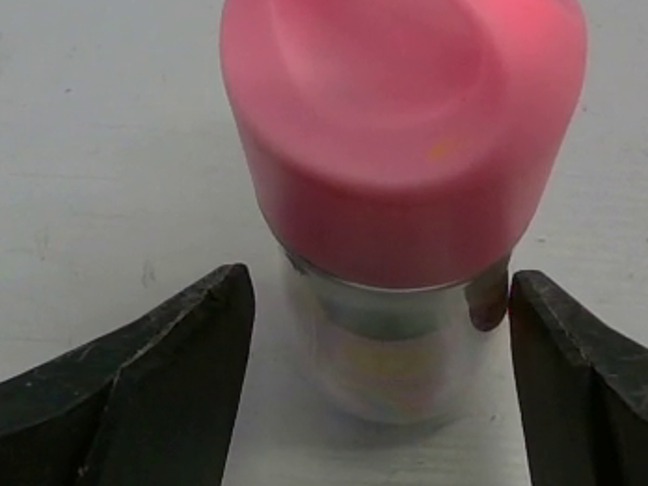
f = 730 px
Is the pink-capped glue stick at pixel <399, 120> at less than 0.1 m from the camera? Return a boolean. True
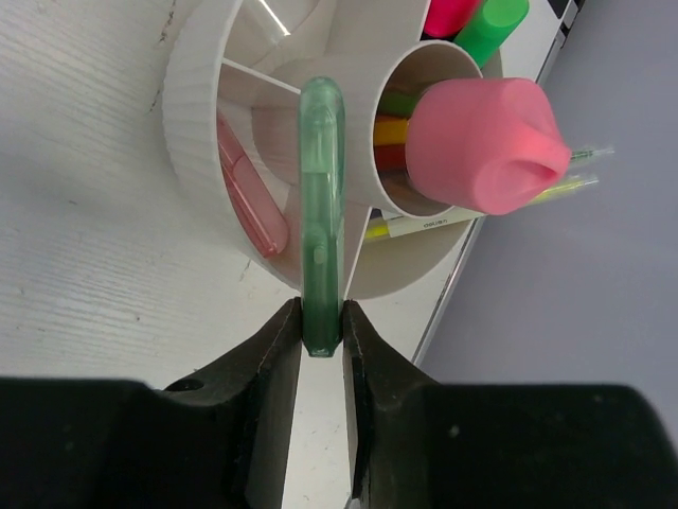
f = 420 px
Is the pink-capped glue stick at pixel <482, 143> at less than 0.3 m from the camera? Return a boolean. True
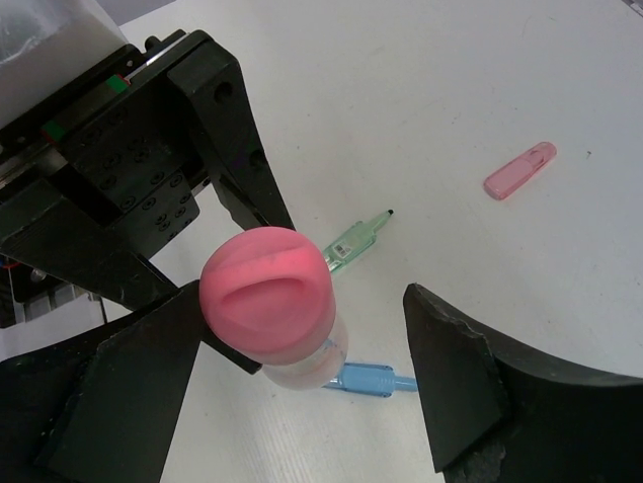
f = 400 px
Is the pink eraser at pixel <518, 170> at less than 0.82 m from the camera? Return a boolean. True
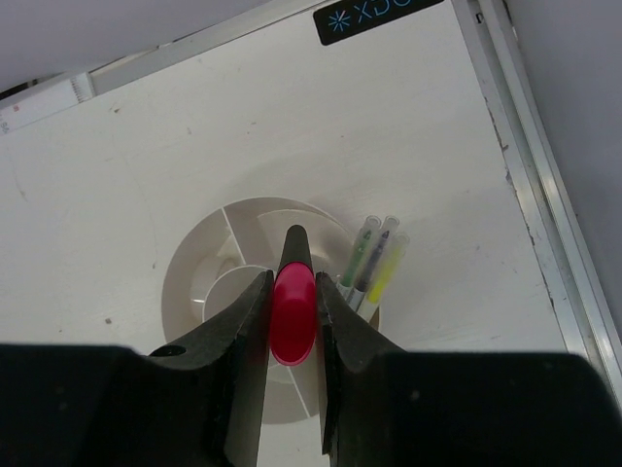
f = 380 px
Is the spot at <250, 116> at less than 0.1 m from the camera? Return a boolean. False
